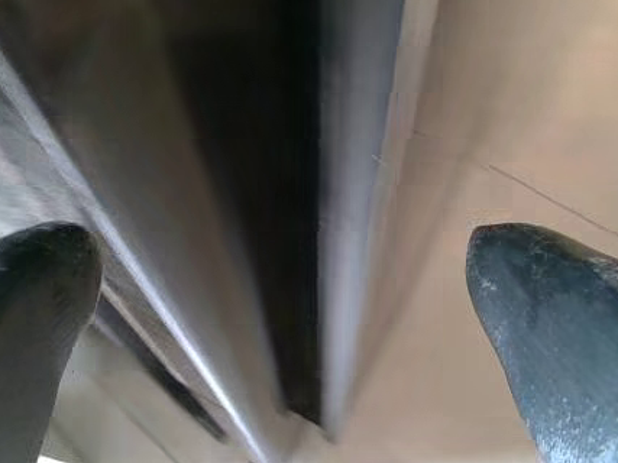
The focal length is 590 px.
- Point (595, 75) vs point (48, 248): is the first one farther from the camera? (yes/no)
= Yes.
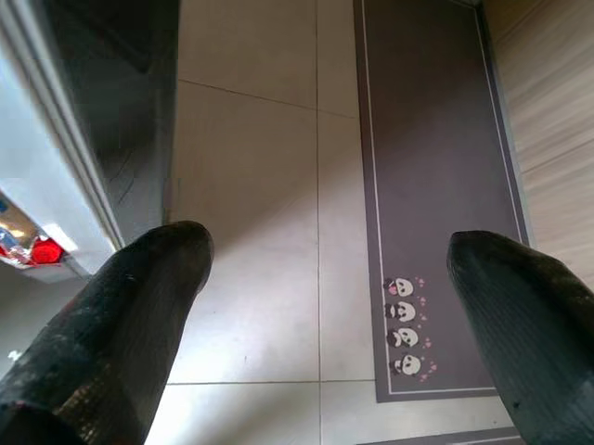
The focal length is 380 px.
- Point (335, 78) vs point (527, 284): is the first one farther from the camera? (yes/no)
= Yes.
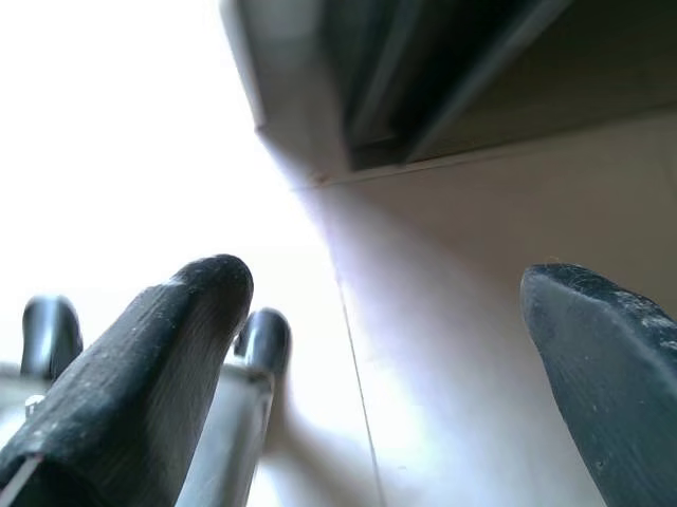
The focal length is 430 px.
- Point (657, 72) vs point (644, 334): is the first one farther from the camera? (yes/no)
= Yes.
